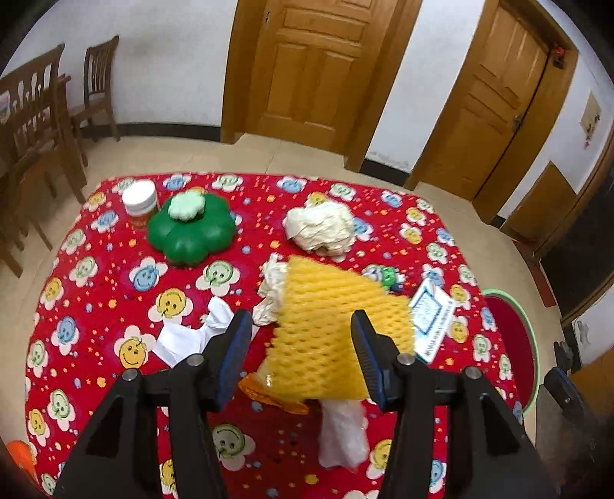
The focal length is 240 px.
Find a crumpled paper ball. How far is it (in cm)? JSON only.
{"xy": [321, 227], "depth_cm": 21.7}
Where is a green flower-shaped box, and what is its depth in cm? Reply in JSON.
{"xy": [192, 230], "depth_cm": 20.4}
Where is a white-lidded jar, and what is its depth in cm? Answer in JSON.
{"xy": [140, 202], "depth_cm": 19.3}
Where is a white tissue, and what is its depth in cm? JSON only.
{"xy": [192, 334], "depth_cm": 16.0}
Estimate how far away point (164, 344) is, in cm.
14.2
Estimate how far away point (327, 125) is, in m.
1.483
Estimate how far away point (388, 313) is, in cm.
15.9
